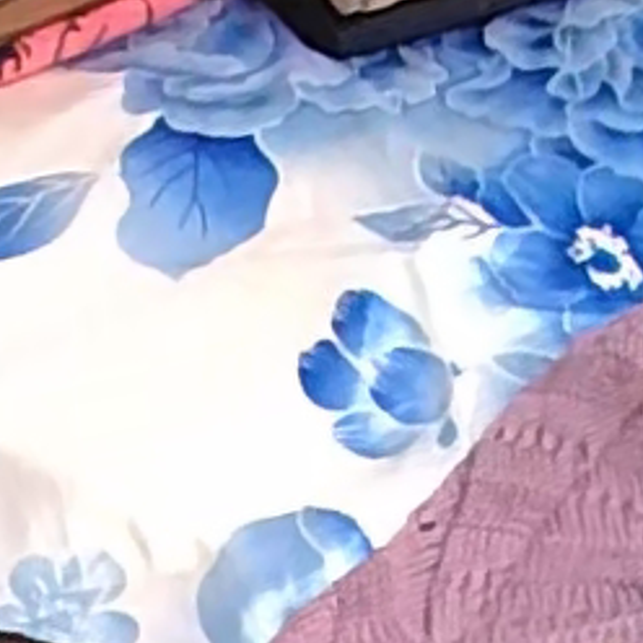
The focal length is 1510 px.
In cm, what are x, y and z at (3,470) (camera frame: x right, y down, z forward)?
(-11.3, 5.3, 53.5)

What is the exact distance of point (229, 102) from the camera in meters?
0.73

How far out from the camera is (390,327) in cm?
60.3

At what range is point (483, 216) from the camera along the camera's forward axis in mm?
657

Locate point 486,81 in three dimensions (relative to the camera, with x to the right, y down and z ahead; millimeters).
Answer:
(83, -121, 767)

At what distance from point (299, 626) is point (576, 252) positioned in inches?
9.40

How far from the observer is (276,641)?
486 mm

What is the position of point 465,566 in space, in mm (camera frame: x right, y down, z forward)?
(48, 82, 512)

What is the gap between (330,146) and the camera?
705 mm

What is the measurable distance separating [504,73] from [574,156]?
3.27 inches

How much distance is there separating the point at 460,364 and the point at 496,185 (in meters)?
0.11

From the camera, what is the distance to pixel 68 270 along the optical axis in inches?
24.67

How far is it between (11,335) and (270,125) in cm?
18.8

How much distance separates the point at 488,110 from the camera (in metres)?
0.74

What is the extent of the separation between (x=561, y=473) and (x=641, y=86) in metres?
0.29

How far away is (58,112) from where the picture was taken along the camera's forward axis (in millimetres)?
731

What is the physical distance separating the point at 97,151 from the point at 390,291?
0.553 feet

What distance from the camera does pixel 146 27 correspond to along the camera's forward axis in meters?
0.79
